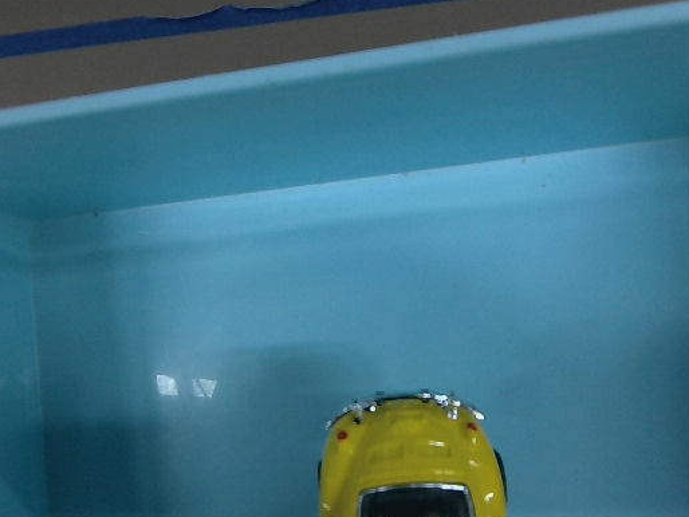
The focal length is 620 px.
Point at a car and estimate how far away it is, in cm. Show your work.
Position in the image: (412, 478)
Edges: (318, 474), (504, 474)
Size in the image = 504 - 318 = 186 px
Real size ≈ 4.4 cm
Depth = focal length × real size / size in the image = 620 × 4.4 / 186 = 14.7 cm
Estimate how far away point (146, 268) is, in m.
0.254
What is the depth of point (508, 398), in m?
0.229
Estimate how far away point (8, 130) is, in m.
0.156
